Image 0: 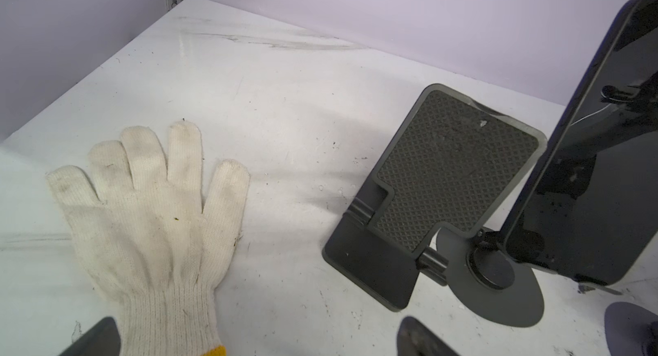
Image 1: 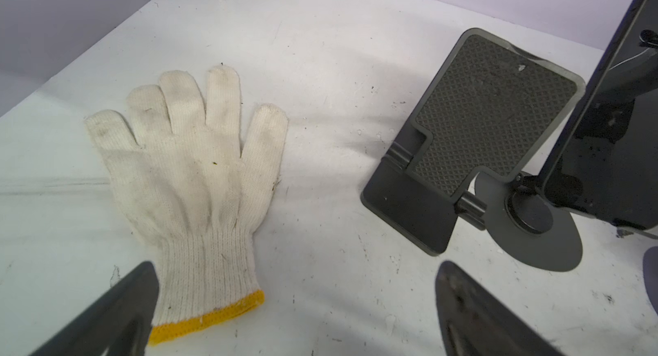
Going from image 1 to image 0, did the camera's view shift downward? no
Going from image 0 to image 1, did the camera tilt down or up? down
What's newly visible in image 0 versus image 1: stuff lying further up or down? up
